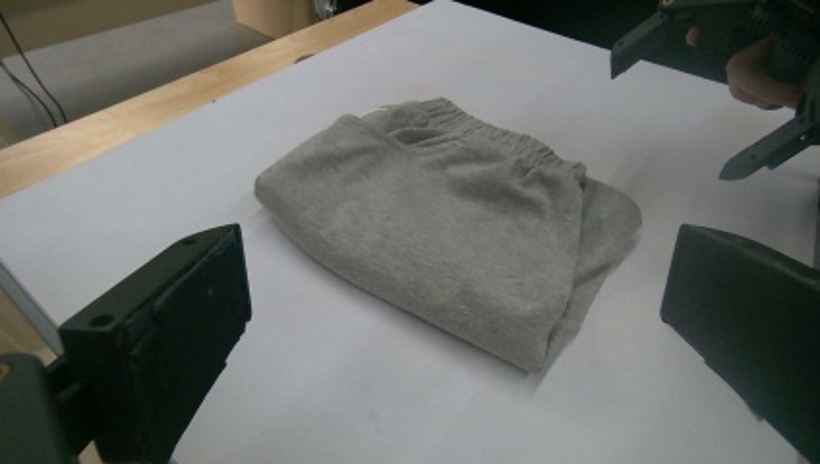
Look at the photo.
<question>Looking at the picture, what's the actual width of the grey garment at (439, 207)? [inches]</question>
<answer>around 8.8 inches</answer>
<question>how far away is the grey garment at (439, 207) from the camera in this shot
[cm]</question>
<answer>around 29.7 centimetres</answer>
